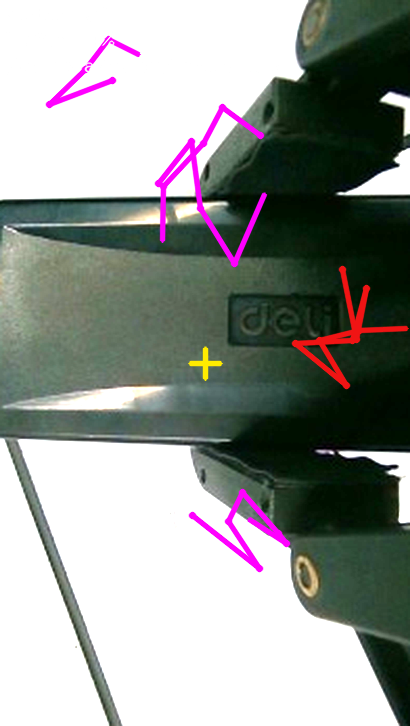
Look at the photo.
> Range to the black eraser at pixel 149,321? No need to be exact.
The depth is 3 inches.
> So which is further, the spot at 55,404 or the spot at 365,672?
The spot at 365,672 is the more distant one.
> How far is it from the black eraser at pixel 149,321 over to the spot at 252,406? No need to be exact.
It comes to 1 inch.
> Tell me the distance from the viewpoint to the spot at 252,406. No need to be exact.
Around 3 inches.
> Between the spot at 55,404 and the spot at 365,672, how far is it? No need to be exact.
I'd say 4 inches.
